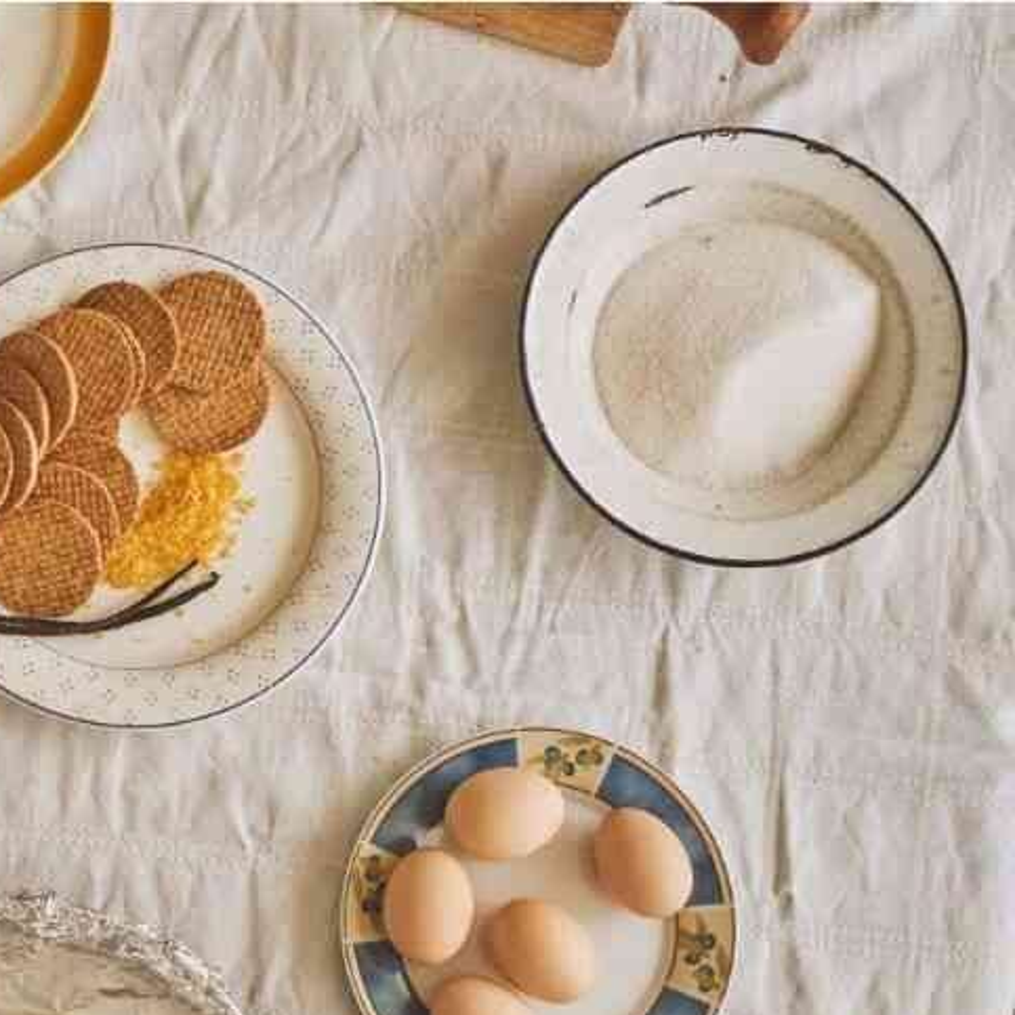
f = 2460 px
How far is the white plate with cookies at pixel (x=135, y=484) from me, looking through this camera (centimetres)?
about 116.2 centimetres

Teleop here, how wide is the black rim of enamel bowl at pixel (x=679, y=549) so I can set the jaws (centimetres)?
about 21.4 centimetres

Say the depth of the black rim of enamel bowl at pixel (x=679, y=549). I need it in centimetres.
about 115.9 centimetres

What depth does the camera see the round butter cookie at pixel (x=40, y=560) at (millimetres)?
about 1151 millimetres

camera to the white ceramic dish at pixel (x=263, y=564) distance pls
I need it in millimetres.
about 1174 millimetres

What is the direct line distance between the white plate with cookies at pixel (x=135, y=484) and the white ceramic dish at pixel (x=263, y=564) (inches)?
about 2.9 inches

